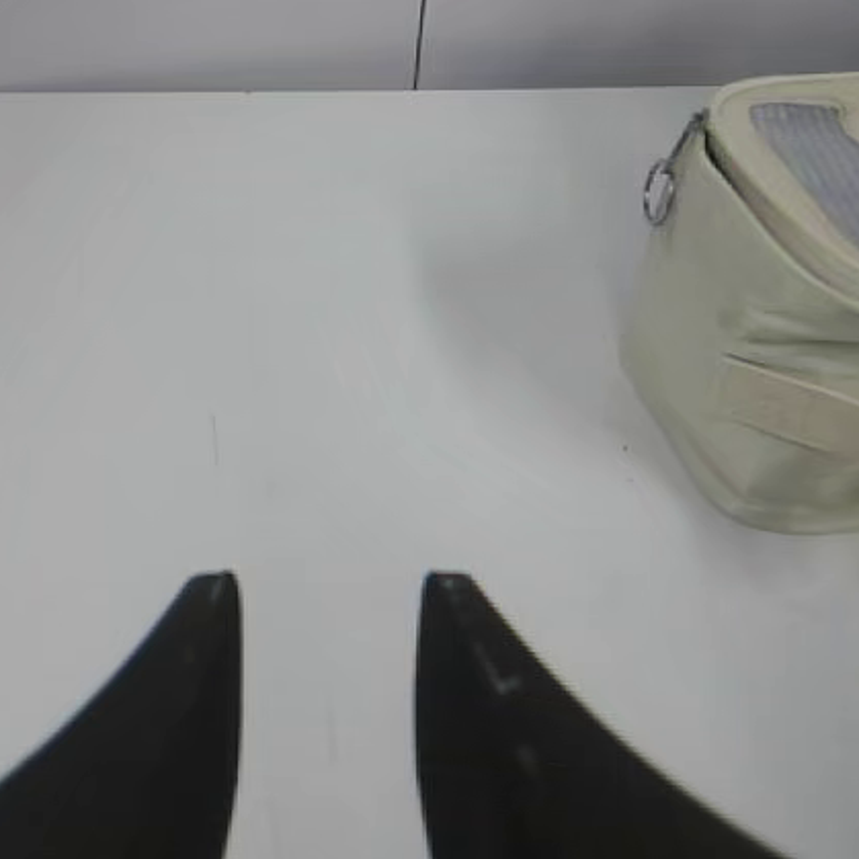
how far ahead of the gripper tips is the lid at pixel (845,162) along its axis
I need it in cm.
29.3 cm.
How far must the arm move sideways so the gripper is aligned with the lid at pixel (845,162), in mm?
Right by 202 mm.
